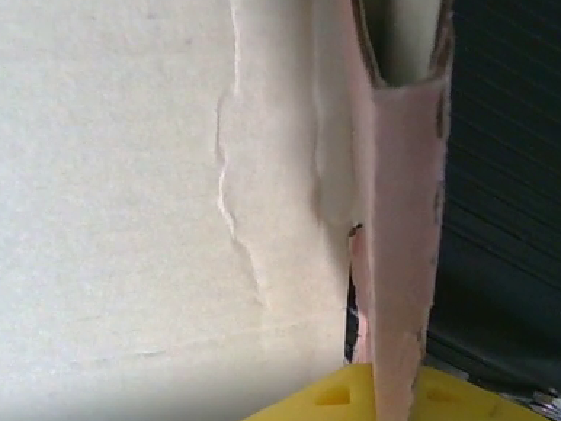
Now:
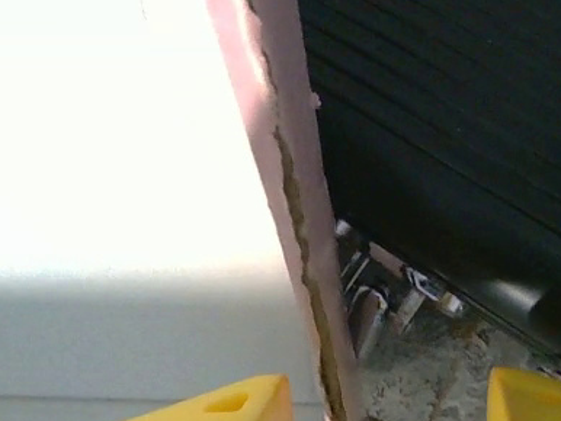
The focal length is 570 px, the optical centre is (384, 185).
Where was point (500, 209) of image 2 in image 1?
[499, 267]
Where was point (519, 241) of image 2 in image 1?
[519, 296]
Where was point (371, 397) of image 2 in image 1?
out of view
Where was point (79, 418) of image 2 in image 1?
out of view
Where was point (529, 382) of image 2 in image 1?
on the gripper
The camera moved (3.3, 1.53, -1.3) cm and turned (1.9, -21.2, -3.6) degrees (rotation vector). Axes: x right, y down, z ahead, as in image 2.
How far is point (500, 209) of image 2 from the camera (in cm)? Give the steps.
In image 1: (499, 267)
Lens distortion: small
Corrected for the turn = (499, 267) rotated by (-1.9, 21.2, 3.6) degrees = (743, 317)
Disparity in x = 743 − 500 = 243 px
Pixels from centre = 743 − 384 = 359 px
Depth = (focal length × move right − pixels from centre × move ahead) / disparity = (570 × 3.3 − 359 × (-1.3)) / 243 = (1881 − (-466.7)) / 243 = 2347.7 / 243 = 9.7 cm
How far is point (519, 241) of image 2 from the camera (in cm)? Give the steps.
In image 1: (519, 296)
Lens distortion: small
Corrected for the turn = (519, 296) rotated by (-1.9, 21.2, 3.6) degrees = (768, 355)
Disparity in x = 768 − 519 = 249 px
Pixels from centre = 768 − 384 = 384 px
Depth = (focal length × move right − pixels from centre × move ahead) / disparity = (570 × 3.3 − 384 × (-1.3)) / 249 = (1881 − (-499.2)) / 249 = 2380.2 / 249 = 9.6 cm
